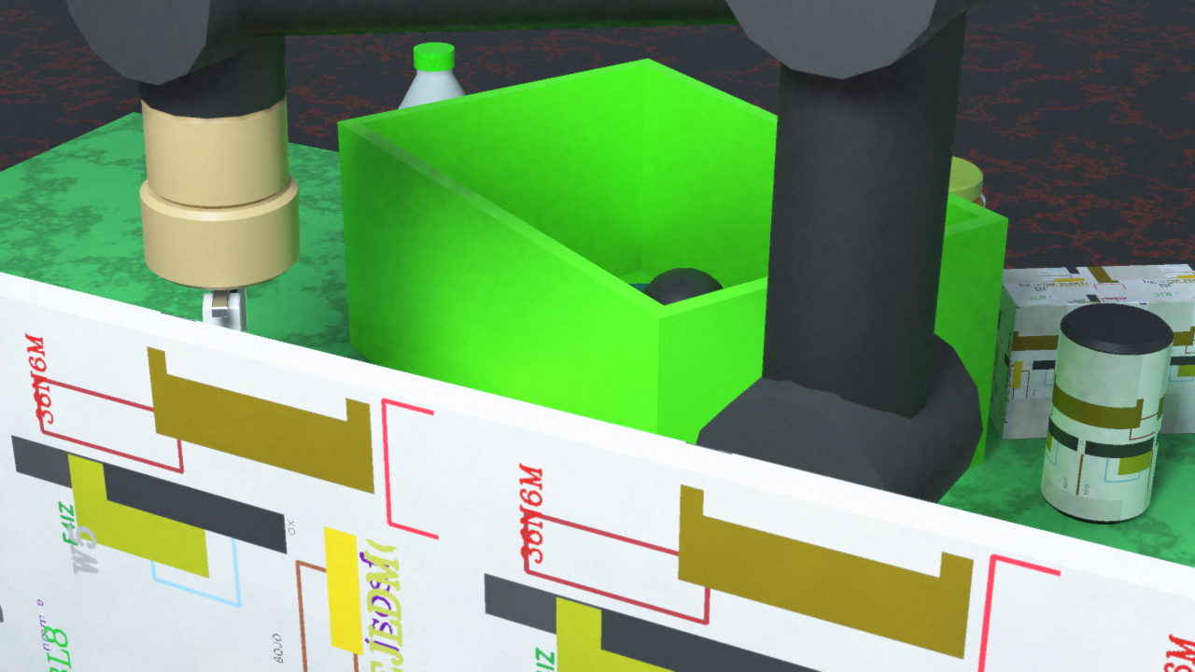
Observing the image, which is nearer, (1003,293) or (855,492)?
(855,492)

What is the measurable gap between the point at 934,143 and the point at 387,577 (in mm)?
300

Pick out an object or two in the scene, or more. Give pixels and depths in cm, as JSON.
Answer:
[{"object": "can", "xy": [1105, 413], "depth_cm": 115.6}]

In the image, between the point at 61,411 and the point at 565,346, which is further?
the point at 565,346

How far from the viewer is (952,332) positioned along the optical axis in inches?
47.14

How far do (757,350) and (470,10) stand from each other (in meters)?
0.311

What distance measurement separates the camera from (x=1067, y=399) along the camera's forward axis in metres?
1.170

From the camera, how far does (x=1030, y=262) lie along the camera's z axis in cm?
312.0

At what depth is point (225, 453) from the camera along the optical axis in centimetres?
87.3

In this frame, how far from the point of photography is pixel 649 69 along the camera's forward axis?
4.767 ft

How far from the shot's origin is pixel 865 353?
0.840 meters

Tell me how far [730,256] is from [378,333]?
26.2 cm

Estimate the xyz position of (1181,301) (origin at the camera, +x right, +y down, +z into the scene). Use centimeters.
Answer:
(37.4, -2.2, 125.4)

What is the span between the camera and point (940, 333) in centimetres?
119.1

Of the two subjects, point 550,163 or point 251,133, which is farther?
point 550,163

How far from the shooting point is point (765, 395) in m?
0.851

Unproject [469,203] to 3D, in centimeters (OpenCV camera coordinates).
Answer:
(-7.9, -8.2, 120.9)

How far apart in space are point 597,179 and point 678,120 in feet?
0.262
